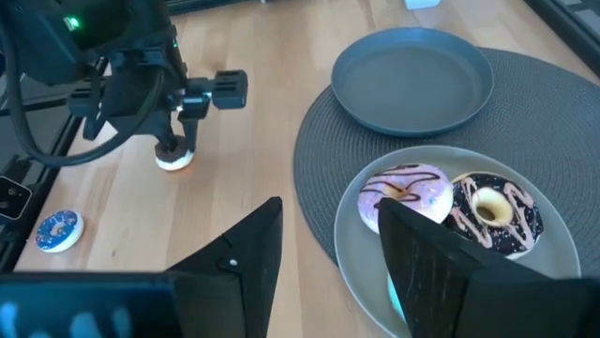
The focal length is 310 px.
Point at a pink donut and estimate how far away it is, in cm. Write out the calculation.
Location: (413, 183)
Edges: (358, 204), (452, 188)
Apparent span = √((452 − 358)² + (204 − 188)²) = 95 px
True span ≈ 8.1 cm
Distance = focal length × true span / apparent span = 310 × 8.1 / 95 = 26.4 cm
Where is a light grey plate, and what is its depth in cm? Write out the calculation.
Location: (413, 75)
Edges: (332, 82), (492, 82)
Apparent span = 492 − 332 = 160 px
True span ≈ 19.5 cm
Distance = focal length × true span / apparent span = 310 × 19.5 / 160 = 37.8 cm
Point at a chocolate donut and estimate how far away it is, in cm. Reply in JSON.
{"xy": [494, 217], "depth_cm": 27.0}
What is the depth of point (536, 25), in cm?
43.6
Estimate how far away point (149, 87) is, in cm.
26.8
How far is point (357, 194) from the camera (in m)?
0.309
